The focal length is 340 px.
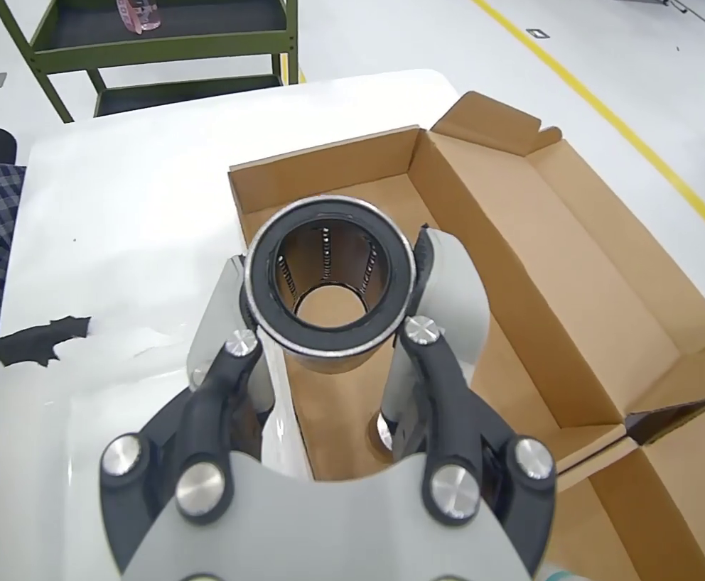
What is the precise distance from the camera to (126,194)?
366mm

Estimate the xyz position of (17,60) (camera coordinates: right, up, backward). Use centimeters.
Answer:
(-151.8, 102.7, -127.6)

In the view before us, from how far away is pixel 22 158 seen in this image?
3.506ft

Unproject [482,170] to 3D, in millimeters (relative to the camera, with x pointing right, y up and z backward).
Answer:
(137, 128, -350)

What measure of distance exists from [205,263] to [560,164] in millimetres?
460

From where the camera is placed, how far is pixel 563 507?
270 mm

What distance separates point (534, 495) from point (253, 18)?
3.799ft

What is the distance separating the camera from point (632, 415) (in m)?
0.234

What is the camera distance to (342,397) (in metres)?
0.291

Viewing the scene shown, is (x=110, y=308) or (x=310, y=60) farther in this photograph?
(x=310, y=60)

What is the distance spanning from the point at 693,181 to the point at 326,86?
66.64 inches

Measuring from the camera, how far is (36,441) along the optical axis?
0.255 meters

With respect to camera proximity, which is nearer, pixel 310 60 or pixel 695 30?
pixel 310 60

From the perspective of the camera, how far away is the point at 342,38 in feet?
5.022

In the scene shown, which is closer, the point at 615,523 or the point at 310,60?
the point at 615,523

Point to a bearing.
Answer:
(330, 283)

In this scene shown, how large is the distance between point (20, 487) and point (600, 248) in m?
0.590

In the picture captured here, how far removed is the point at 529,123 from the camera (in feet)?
1.311
